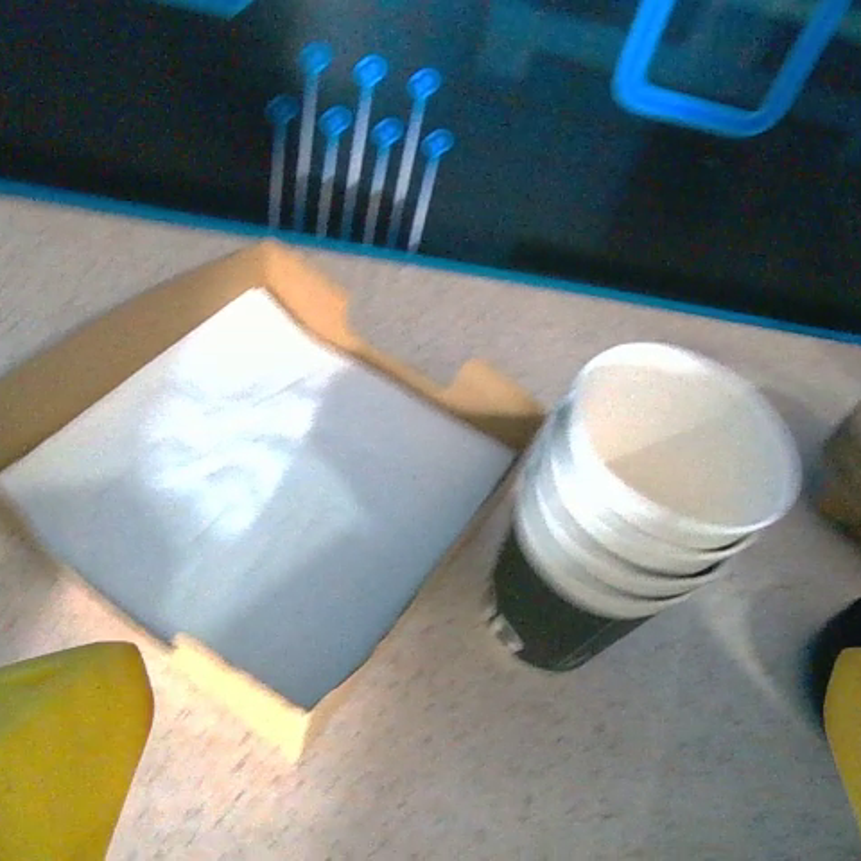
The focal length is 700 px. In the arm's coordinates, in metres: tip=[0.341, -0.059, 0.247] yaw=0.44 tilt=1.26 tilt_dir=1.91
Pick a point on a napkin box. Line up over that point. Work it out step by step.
Napkin box: pixel (243, 485)
Going straight down, the gripper lands: below the picture
Offset right in the picture ≈ -0.068 m
Offset up in the picture ≈ 0.190 m
Picture right, in the arm's axes = (cos(yaw), sin(yaw)) = (cos(0.44), sin(0.44)) = (0.905, 0.426)
Picture up, in the arm's axes = (-sin(yaw), cos(yaw)) = (-0.426, 0.905)
Move = offset right · picture right + offset up · picture up = -0.068 · (0.905, 0.426) + 0.190 · (-0.426, 0.905) = (-0.142, 0.143) m
Target = tip + move = (0.341, -0.059) + (-0.142, 0.143) = (0.199, 0.084) m
Distance to move = √((-0.142)² + 0.143²) = 0.202 m
Lined up before the move (within 0.02 m)? 0.202 ≥ 0.02, so no
